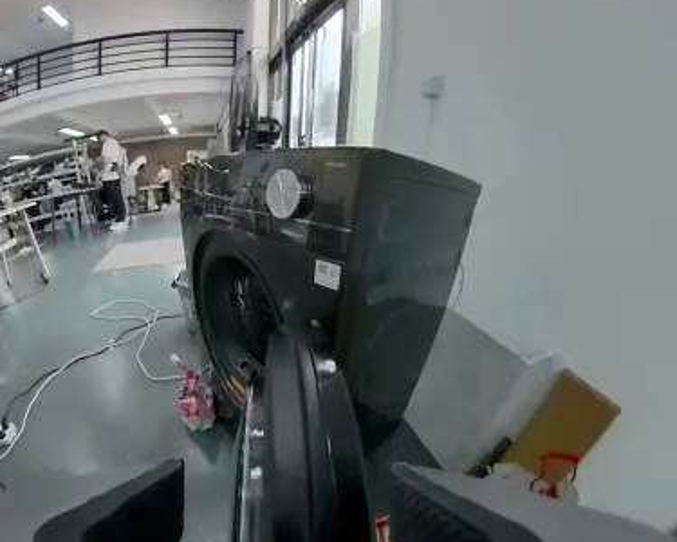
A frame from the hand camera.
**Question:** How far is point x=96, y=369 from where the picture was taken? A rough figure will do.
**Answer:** 92 centimetres

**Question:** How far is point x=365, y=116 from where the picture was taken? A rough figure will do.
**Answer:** 213 centimetres

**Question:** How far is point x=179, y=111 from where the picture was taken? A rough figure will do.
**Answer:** 585 centimetres

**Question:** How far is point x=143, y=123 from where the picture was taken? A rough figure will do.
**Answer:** 584 centimetres

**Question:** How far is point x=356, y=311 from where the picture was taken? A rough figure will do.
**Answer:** 38 centimetres

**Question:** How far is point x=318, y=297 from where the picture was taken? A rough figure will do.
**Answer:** 38 centimetres

